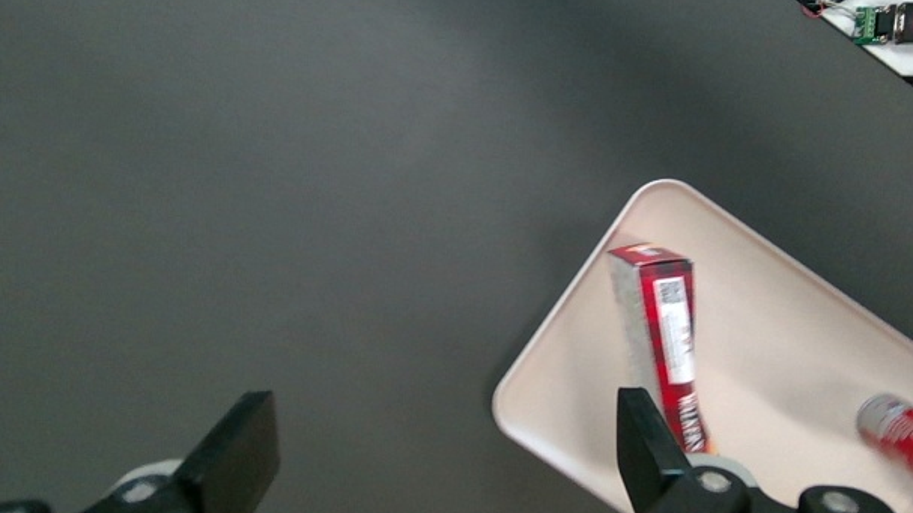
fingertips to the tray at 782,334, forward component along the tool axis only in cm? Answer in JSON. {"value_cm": 32.9}
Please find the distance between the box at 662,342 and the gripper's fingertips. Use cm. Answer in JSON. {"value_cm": 27.3}
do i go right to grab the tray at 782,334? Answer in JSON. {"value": true}
